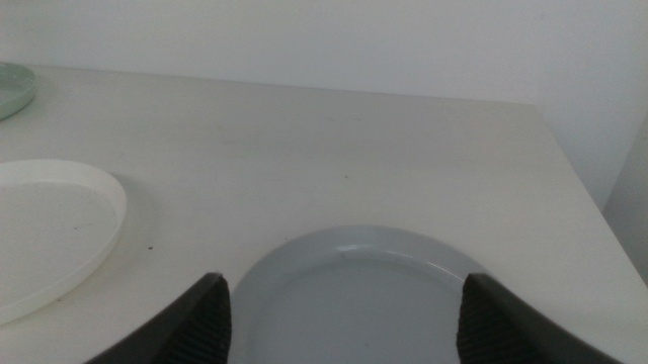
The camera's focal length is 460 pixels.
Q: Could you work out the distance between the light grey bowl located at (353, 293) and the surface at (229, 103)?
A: I get 35.5 cm.
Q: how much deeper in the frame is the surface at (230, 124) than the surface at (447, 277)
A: It's 21.0 cm deeper.
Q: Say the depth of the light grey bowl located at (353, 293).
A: Looks like 30.9 cm.
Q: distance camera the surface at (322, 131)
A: Looks like 52.6 cm.
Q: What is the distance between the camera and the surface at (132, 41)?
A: It's about 63.7 cm away.
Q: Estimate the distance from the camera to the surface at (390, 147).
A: Looks like 50.0 cm.
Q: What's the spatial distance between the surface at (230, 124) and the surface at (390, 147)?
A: I'd say 18.6 cm.
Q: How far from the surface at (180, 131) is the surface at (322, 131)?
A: Just about 15.9 cm.
